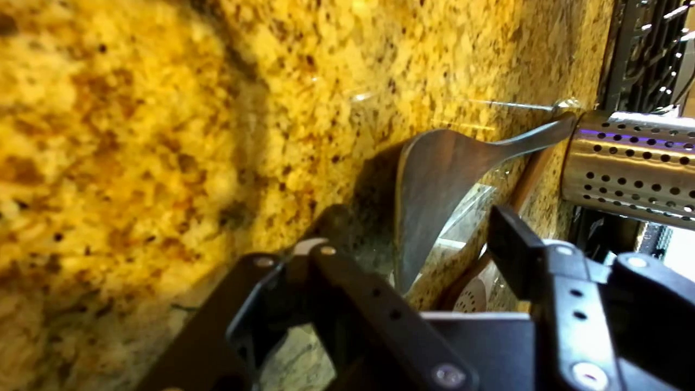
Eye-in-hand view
Give me the direct distance from the surface at (273, 199) to the wooden spatula at (434, 178). [cm] Round it.

10 cm

Quick one: the wooden spatula at (434, 178) or the surface at (181, 29), which is farther out from the camera?

the wooden spatula at (434, 178)

Measured from the camera, is the surface at (187, 127) farther than the surface at (4, 125)?

yes

Say the depth of the surface at (333, 257). [cm] Round it.

12 cm

In this picture, how far from the camera is the surface at (679, 144), in cm? Round it.

40 cm

